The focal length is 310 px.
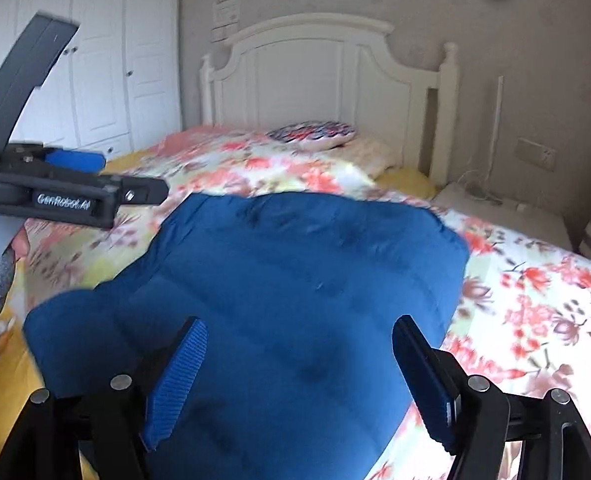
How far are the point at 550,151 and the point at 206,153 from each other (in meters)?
1.144

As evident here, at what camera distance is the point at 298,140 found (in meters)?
1.030

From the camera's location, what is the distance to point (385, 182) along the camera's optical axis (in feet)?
3.402

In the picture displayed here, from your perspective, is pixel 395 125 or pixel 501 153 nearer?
pixel 501 153

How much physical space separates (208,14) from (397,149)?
150.1cm

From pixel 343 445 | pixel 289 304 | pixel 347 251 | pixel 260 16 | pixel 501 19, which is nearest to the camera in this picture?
pixel 343 445

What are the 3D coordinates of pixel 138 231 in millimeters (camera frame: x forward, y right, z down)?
(378, -213, -13)

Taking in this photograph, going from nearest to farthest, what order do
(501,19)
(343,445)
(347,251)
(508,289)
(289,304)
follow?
1. (343,445)
2. (289,304)
3. (347,251)
4. (508,289)
5. (501,19)

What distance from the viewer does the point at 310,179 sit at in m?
0.561

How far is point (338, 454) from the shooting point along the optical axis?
4.26 inches

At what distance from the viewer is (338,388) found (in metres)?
0.133

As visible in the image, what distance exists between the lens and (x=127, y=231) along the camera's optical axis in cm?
37.7

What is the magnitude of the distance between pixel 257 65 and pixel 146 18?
1028 millimetres

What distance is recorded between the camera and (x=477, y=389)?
65mm

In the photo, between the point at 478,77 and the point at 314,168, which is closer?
the point at 314,168

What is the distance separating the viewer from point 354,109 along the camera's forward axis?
121.5 centimetres

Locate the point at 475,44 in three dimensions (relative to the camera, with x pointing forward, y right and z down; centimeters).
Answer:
(81.3, 66.0, -72.7)

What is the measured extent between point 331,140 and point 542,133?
810mm

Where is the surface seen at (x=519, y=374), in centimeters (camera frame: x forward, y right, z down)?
(20.3, 20.4, 12.1)

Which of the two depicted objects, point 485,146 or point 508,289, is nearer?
point 508,289

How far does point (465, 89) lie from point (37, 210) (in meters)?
1.242

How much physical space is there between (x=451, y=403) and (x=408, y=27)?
4.309ft

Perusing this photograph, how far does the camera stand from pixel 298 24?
3.840ft
